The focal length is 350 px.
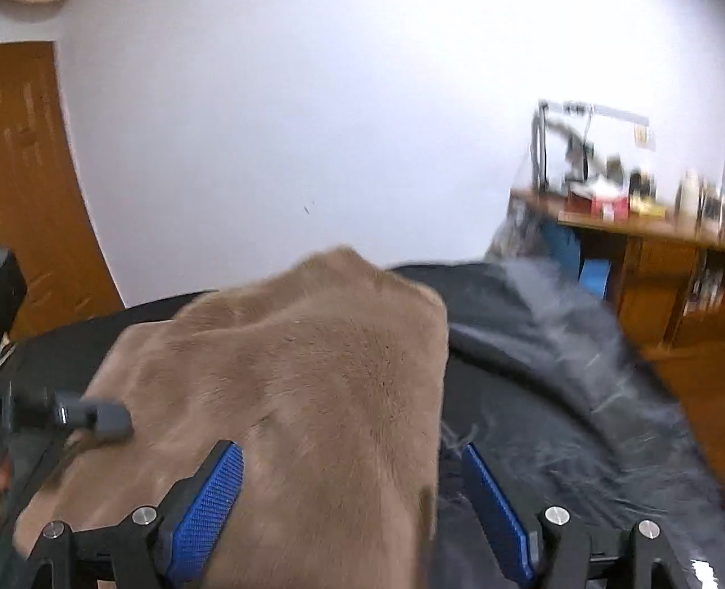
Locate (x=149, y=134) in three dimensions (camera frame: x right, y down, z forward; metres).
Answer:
(-0.980, -0.808, 1.321)

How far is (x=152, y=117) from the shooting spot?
4.211 ft

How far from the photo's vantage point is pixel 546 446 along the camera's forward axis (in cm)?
20.3

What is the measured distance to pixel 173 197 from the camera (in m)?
1.508

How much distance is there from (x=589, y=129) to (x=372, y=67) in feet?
3.404

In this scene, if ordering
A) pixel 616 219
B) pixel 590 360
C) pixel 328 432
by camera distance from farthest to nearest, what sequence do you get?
pixel 616 219 → pixel 590 360 → pixel 328 432

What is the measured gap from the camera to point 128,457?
14.3cm

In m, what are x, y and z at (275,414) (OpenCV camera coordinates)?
(-0.040, 0.054, 0.150)

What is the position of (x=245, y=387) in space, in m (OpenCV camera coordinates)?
(-0.061, 0.047, 0.171)

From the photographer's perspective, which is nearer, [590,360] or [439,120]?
[590,360]

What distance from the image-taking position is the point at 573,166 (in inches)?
55.79

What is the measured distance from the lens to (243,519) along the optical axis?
0.361 feet

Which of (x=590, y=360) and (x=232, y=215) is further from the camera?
(x=232, y=215)

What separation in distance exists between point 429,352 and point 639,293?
1468 mm

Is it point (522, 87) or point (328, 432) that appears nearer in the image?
point (328, 432)

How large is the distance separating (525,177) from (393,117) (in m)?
0.669

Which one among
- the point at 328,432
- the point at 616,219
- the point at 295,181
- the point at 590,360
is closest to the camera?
the point at 328,432

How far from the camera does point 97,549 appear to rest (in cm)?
4.5

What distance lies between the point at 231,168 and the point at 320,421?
1.598 m

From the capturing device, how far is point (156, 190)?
147.1 cm

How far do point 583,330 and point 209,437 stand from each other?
13.26 inches

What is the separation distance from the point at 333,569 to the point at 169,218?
5.966 ft

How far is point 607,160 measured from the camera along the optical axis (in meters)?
1.367
